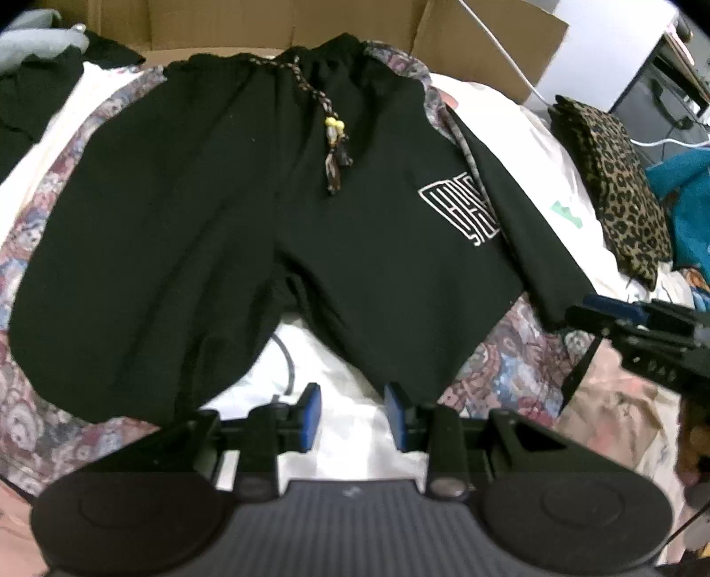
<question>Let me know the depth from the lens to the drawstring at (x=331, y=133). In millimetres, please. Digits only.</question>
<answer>276</answer>
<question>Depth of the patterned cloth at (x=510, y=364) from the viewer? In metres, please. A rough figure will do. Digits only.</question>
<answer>0.23</answer>
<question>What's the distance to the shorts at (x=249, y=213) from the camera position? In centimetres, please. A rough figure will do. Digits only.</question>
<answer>22</answer>
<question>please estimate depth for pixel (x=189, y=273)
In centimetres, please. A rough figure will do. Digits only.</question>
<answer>20</answer>
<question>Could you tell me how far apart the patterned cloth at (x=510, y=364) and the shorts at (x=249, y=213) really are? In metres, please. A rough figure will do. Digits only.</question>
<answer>0.22</answer>
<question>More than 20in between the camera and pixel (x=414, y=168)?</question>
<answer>no</answer>
